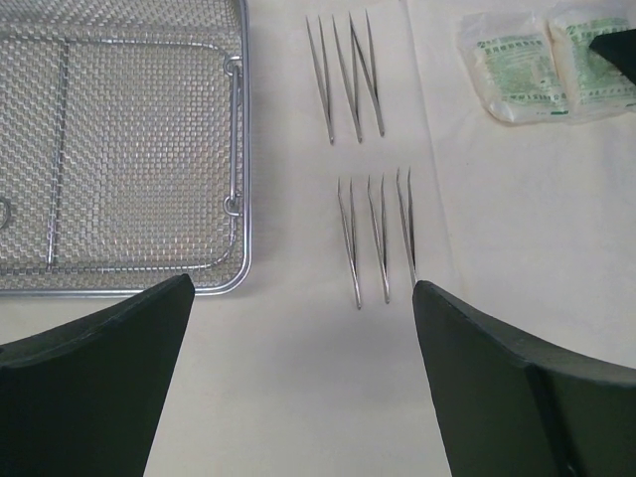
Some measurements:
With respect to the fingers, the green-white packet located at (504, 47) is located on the right.
